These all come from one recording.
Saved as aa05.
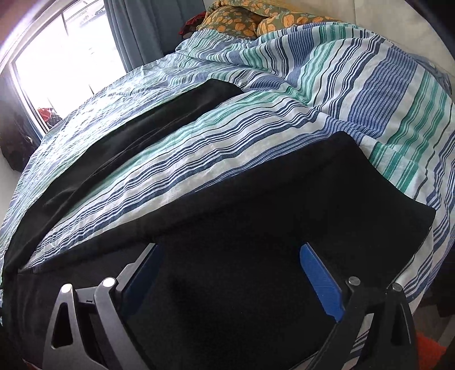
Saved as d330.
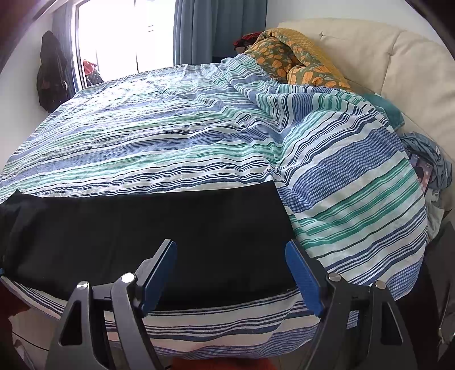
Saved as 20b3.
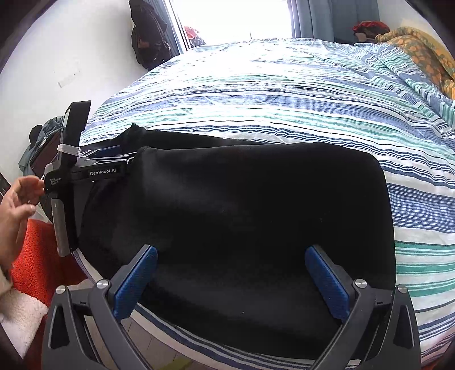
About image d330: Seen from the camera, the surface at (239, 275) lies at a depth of 0.167 meters.
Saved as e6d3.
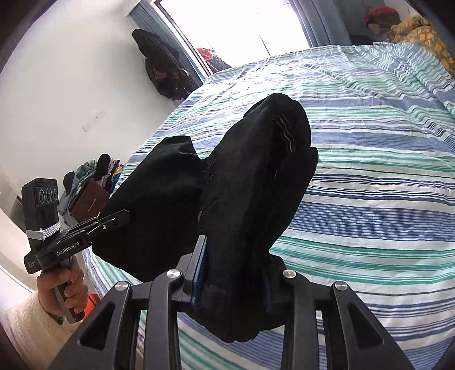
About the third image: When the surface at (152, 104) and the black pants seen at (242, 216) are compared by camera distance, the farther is the surface at (152, 104).
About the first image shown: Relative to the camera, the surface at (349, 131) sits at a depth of 0.146 meters.
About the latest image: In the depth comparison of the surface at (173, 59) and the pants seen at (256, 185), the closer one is the pants seen at (256, 185).
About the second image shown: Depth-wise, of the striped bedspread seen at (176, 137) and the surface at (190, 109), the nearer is the striped bedspread seen at (176, 137).
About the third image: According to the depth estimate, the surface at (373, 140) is 0.168 meters from the camera.
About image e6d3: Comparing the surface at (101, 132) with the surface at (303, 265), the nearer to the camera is the surface at (303, 265).
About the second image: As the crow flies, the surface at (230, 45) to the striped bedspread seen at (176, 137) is 2.249 meters.
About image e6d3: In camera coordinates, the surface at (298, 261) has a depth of 0.218 meters.
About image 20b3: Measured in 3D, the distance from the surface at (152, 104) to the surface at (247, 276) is 0.487 meters.
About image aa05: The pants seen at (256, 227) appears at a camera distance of 0.126 meters.
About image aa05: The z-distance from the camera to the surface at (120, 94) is 0.651 meters.
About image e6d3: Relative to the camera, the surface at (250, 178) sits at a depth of 0.101 meters.
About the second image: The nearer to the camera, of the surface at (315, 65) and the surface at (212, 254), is the surface at (212, 254).
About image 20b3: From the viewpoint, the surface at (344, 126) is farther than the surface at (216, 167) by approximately 0.044 meters.
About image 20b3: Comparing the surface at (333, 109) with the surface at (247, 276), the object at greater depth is the surface at (333, 109).
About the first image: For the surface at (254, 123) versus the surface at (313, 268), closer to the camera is the surface at (313, 268).
